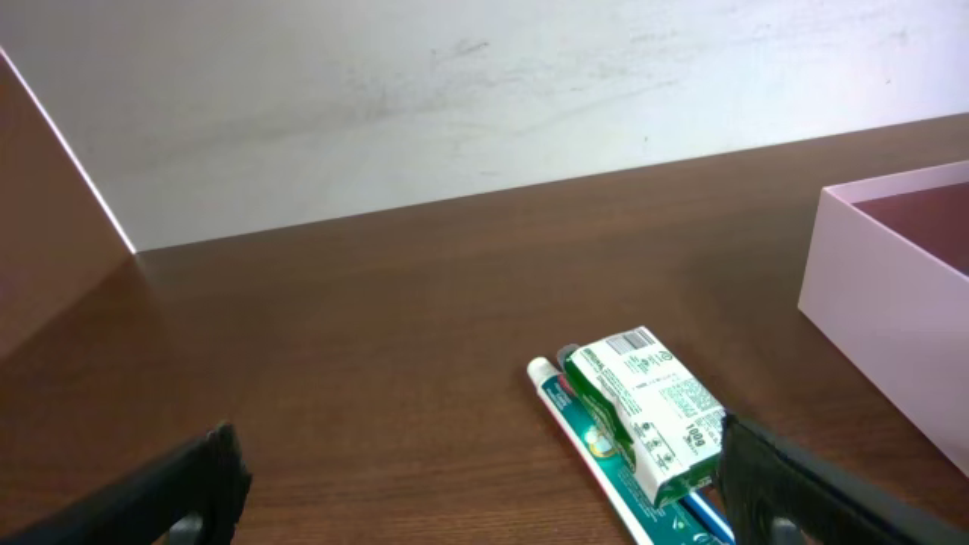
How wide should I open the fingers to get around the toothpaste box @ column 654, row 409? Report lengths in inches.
Looks like 2 in.
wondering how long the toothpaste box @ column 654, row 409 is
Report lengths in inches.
I make the toothpaste box @ column 654, row 409 about 3 in.
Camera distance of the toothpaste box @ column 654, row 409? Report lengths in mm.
The depth is 242 mm.
